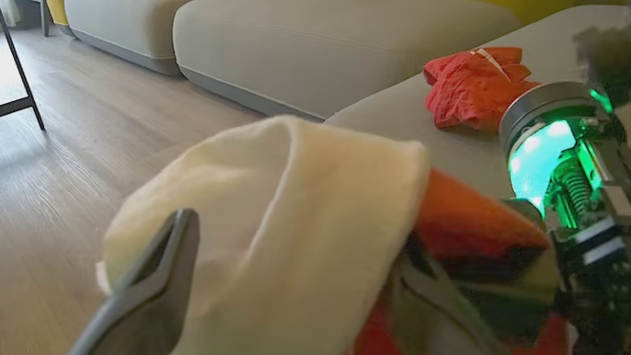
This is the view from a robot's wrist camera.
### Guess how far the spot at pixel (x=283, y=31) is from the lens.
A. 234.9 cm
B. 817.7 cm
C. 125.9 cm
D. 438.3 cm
C

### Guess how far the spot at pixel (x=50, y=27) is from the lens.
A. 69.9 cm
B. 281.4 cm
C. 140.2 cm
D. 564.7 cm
B

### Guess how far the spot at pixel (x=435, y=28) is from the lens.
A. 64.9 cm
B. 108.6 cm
B

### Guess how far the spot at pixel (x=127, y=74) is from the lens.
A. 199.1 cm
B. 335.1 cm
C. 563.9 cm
A

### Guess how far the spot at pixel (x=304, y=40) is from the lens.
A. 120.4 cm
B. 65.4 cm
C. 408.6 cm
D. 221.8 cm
A

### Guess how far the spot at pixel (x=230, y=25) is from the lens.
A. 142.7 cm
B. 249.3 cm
A

